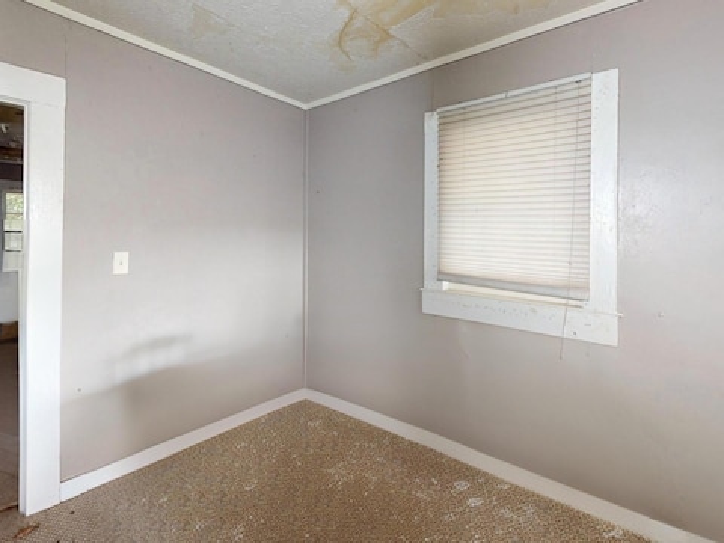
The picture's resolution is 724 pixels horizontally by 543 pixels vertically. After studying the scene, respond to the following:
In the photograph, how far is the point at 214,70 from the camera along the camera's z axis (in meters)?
2.27

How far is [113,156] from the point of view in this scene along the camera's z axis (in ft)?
6.07

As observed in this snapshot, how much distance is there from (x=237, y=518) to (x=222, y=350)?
1031 millimetres

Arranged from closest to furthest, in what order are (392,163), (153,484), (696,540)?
(696,540) < (153,484) < (392,163)

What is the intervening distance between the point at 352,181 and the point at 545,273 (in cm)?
140

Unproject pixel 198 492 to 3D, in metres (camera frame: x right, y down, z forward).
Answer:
(-0.83, 1.12, 1.83)

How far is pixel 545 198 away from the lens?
1.84 meters

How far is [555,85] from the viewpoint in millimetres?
1789

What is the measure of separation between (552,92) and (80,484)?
119 inches

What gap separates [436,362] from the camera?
226 cm

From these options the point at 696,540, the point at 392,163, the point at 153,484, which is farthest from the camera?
the point at 392,163

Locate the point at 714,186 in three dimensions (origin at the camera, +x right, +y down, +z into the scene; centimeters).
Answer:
(136, -33, 147)

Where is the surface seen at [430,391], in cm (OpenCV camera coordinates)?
(42, 74, 229)

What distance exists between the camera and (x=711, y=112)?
1.47 metres

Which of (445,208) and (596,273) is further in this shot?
(445,208)

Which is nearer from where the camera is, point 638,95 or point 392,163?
point 638,95

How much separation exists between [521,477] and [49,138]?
283 cm

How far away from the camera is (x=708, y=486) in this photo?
1506mm

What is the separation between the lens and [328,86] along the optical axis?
2536 mm

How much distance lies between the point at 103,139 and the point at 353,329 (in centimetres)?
186

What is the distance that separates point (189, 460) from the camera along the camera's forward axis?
6.87ft

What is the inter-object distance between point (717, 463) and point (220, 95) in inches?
122
